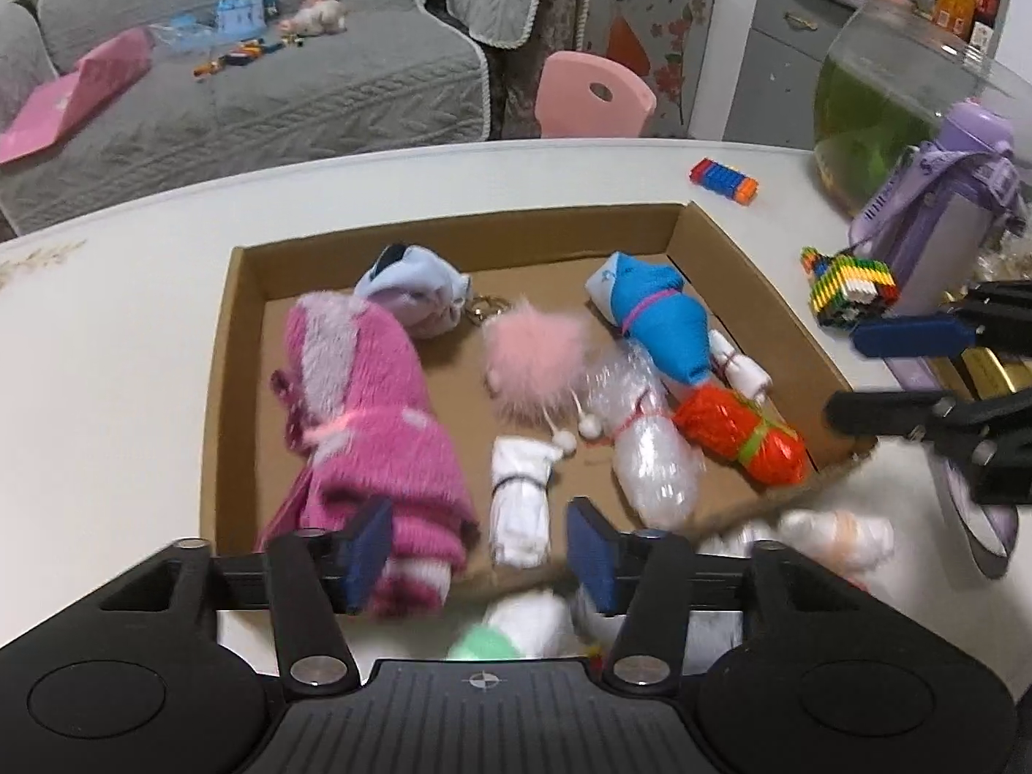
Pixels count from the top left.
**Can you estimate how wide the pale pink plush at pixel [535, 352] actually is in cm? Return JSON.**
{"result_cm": 5.1}

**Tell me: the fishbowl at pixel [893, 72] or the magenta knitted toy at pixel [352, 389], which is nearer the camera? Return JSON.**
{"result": "magenta knitted toy"}

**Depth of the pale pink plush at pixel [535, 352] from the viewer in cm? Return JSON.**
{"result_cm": 27.7}

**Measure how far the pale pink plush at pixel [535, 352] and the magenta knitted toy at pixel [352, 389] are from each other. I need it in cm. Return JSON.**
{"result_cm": 10.0}

